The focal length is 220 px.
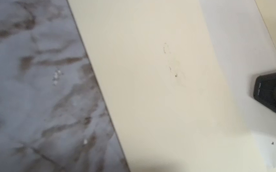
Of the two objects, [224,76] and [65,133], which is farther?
[224,76]

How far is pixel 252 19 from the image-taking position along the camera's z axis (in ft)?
0.457

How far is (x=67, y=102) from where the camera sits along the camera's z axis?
0.098 meters

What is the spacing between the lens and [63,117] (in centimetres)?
9.5

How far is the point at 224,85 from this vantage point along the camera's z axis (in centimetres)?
14.1

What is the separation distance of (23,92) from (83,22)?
3.9 centimetres

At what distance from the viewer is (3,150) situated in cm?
8.4

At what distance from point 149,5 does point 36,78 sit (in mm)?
72

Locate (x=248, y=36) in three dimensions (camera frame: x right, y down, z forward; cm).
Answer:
(7.7, -3.2, 14.1)

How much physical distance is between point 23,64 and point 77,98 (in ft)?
0.074

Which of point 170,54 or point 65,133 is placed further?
point 170,54

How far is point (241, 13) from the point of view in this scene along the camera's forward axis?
0.142m

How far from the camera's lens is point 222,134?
12.9cm

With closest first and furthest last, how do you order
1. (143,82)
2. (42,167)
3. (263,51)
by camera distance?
1. (42,167)
2. (143,82)
3. (263,51)

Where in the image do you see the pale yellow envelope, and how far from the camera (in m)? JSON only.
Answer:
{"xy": [144, 39], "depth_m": 0.123}

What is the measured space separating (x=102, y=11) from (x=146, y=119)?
56mm

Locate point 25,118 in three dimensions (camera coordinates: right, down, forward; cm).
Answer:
(-4.0, 1.1, 9.0)

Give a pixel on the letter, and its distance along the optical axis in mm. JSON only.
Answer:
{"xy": [239, 51], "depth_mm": 143}

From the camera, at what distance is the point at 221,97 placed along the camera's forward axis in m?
0.137
